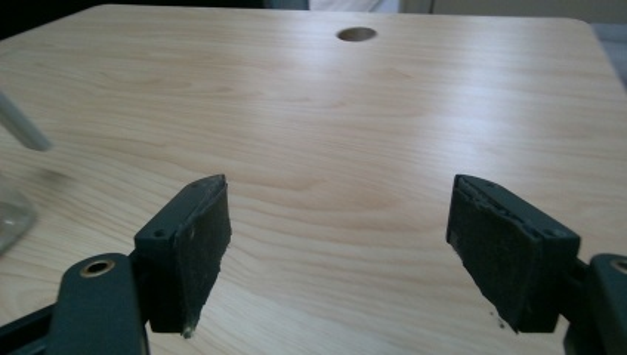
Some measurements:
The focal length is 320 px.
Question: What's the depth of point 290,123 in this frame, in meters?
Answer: 0.265 meters

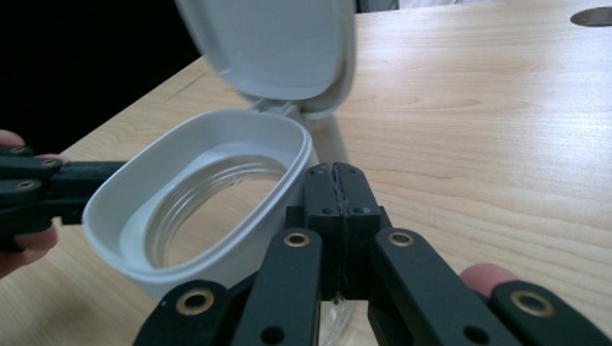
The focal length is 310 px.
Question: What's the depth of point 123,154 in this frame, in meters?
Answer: 0.368 meters

